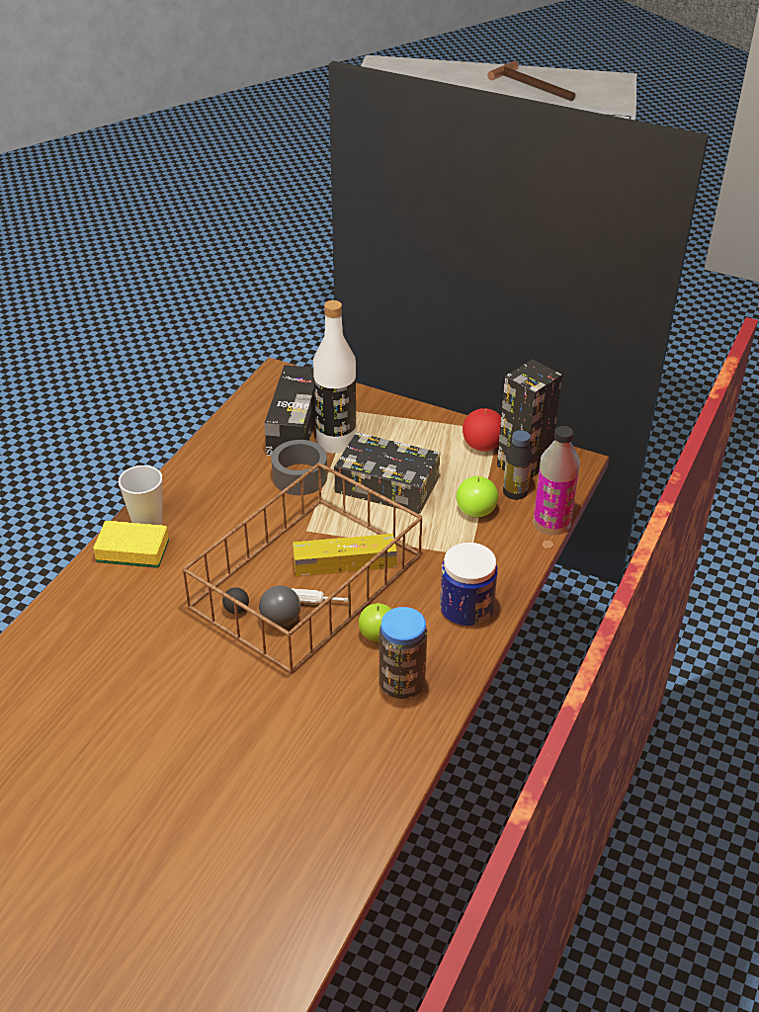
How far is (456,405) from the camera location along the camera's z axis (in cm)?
276.6

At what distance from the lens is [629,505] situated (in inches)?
107.02

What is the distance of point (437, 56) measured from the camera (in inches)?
208.61

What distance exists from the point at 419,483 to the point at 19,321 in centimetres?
207.1

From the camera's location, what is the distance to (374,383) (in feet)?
9.311

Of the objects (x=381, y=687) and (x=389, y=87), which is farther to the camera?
(x=389, y=87)

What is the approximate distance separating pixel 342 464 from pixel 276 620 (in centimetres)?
36.4

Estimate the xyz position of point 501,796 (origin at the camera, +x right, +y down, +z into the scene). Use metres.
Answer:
(0.247, 0.586, 2.434)

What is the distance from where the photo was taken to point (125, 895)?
157.8 cm

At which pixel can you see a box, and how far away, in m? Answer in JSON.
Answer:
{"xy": [342, 554], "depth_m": 2.000}

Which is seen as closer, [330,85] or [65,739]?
[65,739]

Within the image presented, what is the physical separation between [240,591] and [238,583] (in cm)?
7.2

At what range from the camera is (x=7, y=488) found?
10.278 ft

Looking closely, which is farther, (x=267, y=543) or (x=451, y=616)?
(x=267, y=543)

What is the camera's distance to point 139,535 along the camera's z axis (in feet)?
6.701

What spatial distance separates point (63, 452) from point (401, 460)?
4.638ft

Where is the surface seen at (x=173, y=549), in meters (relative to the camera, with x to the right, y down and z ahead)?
(-0.353, 0.075, 2.065)

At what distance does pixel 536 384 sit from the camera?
207.8cm
